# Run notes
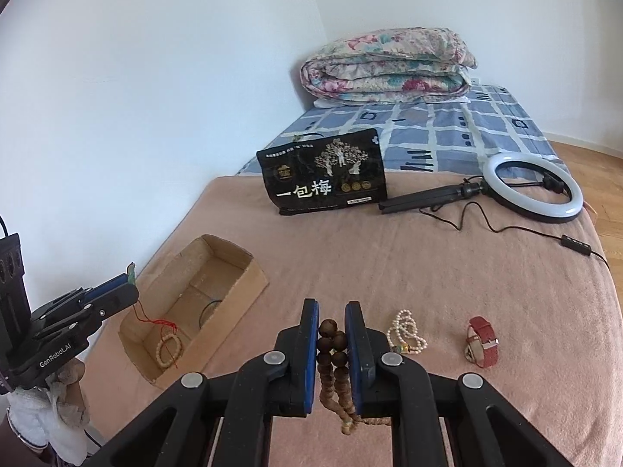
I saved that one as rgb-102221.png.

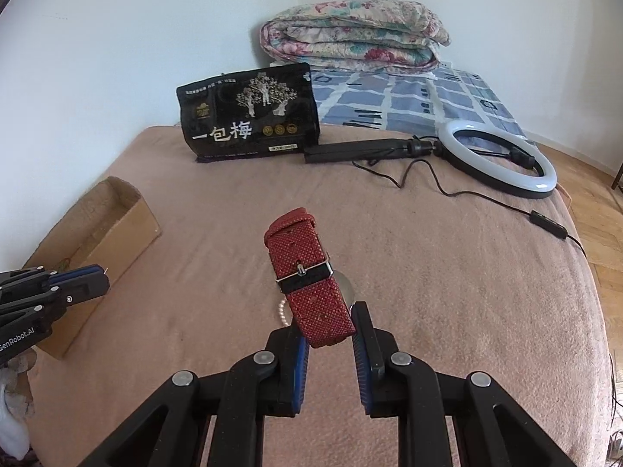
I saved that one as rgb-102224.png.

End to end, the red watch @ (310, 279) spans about 51 millimetres.
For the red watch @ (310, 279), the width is 19 millimetres.
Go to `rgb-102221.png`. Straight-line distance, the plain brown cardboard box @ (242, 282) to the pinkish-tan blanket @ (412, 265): 255 millimetres.
